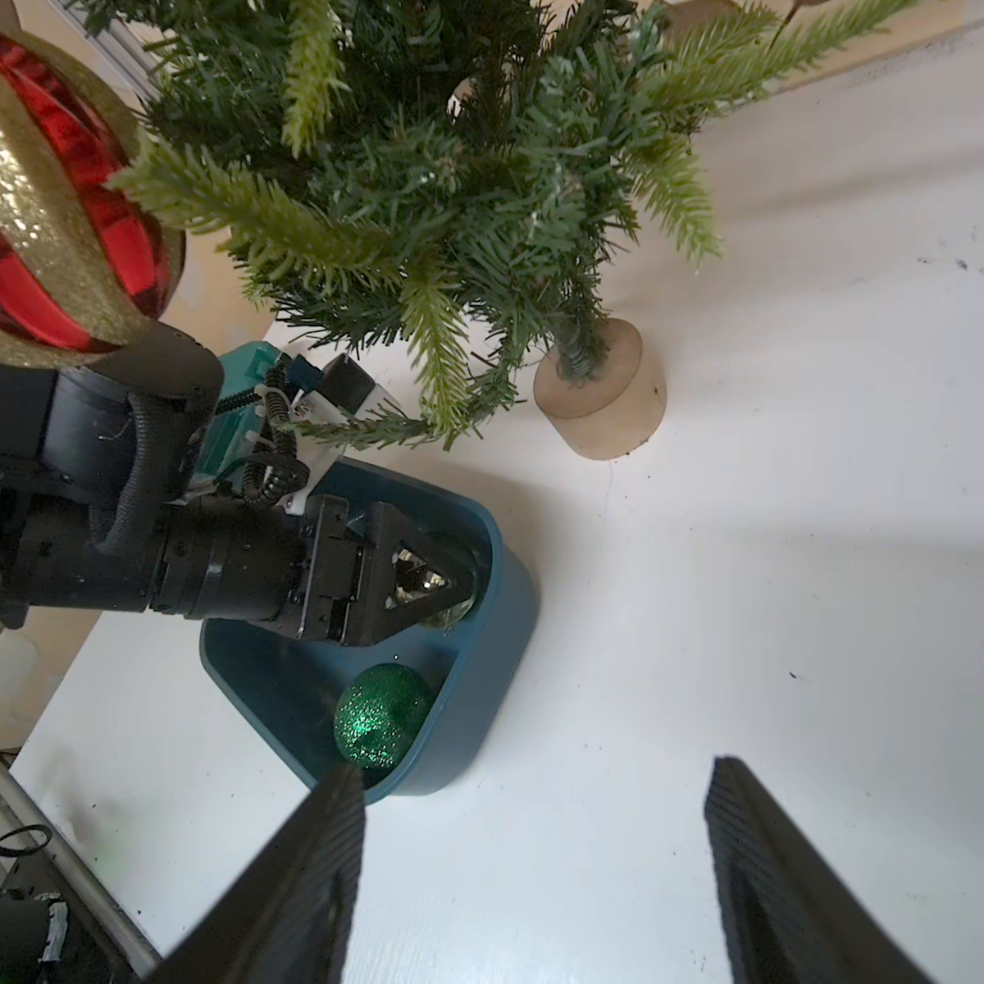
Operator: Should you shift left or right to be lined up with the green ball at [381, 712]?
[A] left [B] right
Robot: [A] left
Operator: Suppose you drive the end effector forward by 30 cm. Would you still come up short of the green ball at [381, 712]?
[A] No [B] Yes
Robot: [A] No
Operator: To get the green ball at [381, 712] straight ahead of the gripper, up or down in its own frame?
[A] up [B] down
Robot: [B] down
